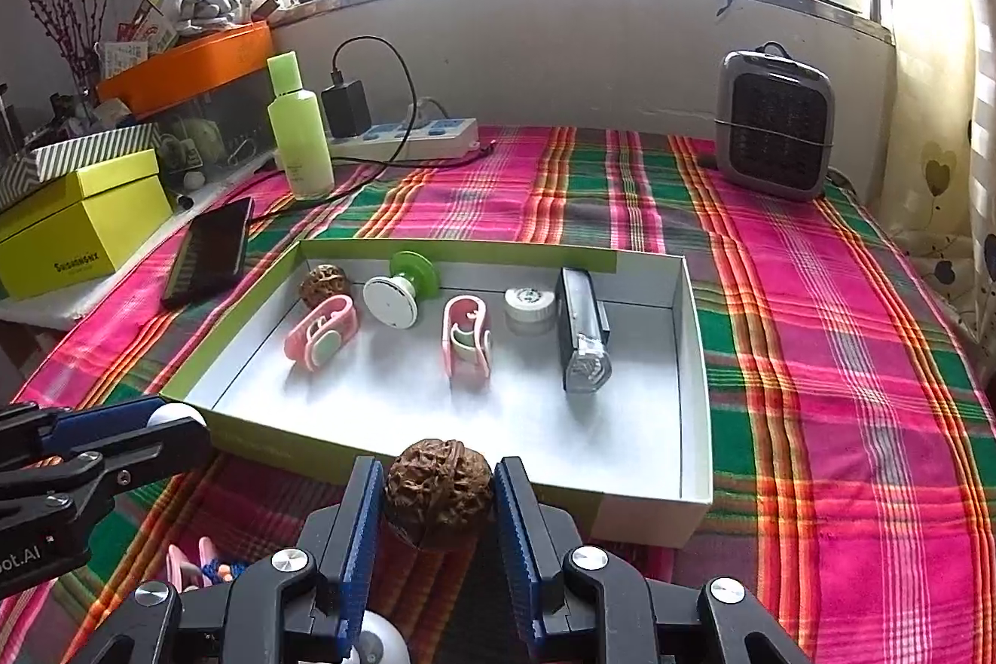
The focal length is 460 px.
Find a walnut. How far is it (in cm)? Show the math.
Pixel: (438, 487)
Edge pixels: (435, 550), (444, 441)
Apparent span = √((444 - 435)² + (550 - 441)²) = 109 px
Real span ≈ 2.8 cm
Depth = focal length · real span / apparent span = 460 · 2.8 / 109 = 11.8 cm
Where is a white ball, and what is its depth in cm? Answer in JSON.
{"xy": [170, 412], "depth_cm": 15.1}
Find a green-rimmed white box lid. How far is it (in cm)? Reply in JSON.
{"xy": [622, 456], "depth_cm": 18.0}
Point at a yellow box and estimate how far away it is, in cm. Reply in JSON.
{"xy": [87, 221], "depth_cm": 38.7}
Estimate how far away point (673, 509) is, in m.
0.129
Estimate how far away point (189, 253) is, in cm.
38.3
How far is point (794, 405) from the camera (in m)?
0.175
